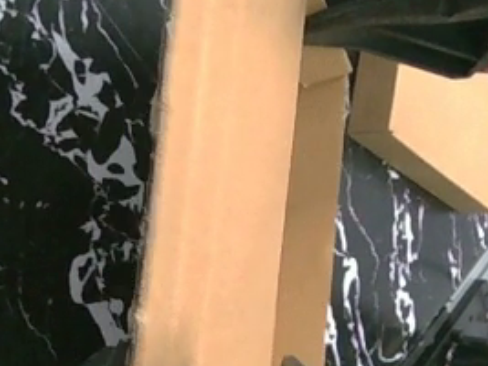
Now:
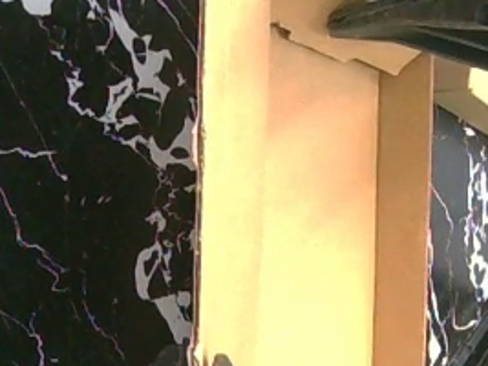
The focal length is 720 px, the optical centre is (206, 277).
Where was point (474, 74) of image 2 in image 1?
[395, 115]
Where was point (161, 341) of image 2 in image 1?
[93, 344]
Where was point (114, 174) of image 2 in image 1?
[52, 183]
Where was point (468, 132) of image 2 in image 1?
[392, 175]
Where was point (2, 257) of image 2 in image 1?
out of view
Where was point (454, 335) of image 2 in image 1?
out of view
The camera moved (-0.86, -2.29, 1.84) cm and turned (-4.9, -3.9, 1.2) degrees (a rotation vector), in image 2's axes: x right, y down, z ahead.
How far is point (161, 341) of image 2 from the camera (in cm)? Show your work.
In image 1: (93, 344)
Lens distortion: small
Without the rotation = (93, 344) rotated by (4.9, 3.9, -1.2) degrees = (144, 284)
Parallax in y = 284 - 341 = -57 px
Pixels from centre = 284 - 277 = 7 px
Depth = (focal length * move down - pixels from centre * move ahead) / parallax = (720 * (-2.29) - 7 * 1.84) / (-57) = (-1648.8 - 12.88) / (-57) = -1661.68 / (-57) = 29.2 cm
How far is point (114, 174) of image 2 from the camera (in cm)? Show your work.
In image 1: (52, 183)
Lens distortion: small
Without the rotation = (52, 183) rotated by (4.9, 3.9, -1.2) degrees = (98, 124)
Parallax in y = 124 - 174 = -50 px
Pixels from centre = 124 - 277 = -153 px
Depth = (focal length * move down - pixels from centre * move ahead) / parallax = (720 * (-2.29) - (-153) * 1.84) / (-50) = (-1648.8 - (-281.52)) / (-50) = -1367.28 / (-50) = 27.3 cm
